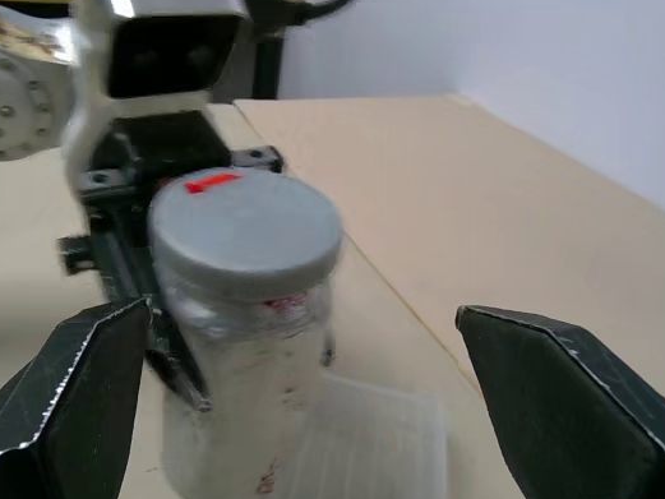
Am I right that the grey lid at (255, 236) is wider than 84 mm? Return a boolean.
False
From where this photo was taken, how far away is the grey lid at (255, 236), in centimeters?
Approximately 12.0 cm
